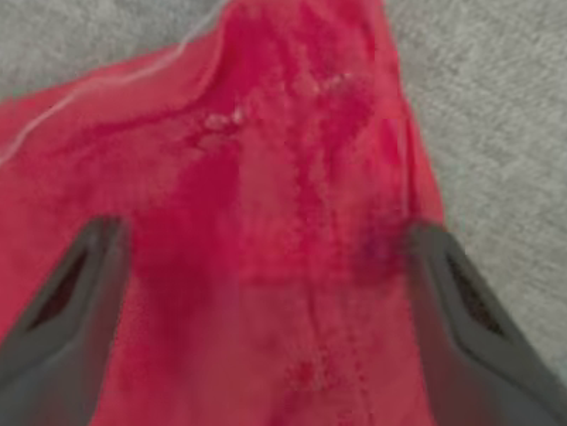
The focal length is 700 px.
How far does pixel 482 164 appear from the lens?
0.360 ft

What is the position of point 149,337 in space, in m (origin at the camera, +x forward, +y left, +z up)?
(0.112, 0.022, -0.020)

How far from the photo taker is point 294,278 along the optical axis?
4.30 inches

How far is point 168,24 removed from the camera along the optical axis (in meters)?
0.104

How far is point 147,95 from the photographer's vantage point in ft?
0.341

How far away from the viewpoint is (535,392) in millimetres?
76

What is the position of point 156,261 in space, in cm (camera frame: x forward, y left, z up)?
(10.9, 2.0, -0.8)

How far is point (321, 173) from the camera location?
0.105 metres

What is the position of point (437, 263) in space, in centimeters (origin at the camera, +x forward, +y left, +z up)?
(9.5, -2.0, -0.7)

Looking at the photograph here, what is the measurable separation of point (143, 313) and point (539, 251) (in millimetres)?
64

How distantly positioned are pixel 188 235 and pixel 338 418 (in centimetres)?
3.9

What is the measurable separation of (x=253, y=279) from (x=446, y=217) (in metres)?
0.032

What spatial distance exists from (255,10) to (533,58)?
0.043m

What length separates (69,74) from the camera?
0.105 m

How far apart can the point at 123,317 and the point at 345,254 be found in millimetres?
37

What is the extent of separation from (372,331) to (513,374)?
35 millimetres

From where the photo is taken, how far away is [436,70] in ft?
0.350

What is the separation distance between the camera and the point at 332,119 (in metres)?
0.103
